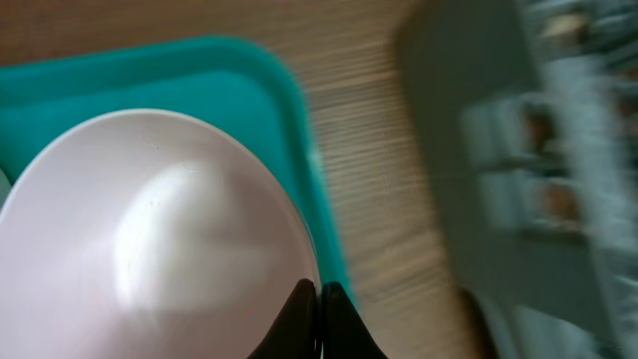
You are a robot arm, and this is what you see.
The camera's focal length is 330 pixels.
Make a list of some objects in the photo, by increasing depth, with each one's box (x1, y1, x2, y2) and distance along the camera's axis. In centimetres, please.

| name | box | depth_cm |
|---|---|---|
| gray dish rack | [396, 0, 638, 359] | 12.3 |
| teal plastic tray | [0, 37, 350, 289] | 18.4 |

